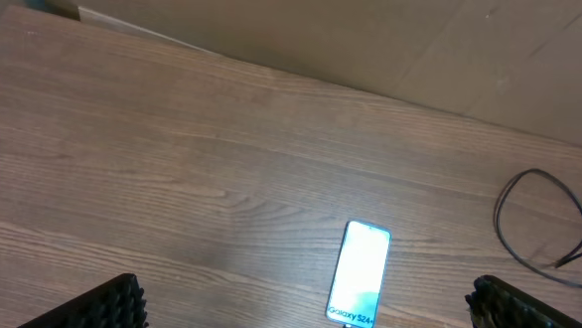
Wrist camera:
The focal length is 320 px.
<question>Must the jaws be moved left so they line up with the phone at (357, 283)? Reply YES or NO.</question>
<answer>NO</answer>
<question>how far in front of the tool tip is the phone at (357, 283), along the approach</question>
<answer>Estimated 311 millimeters.</answer>
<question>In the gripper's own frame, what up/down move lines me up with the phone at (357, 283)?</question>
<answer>Go 296 millimeters down.</answer>
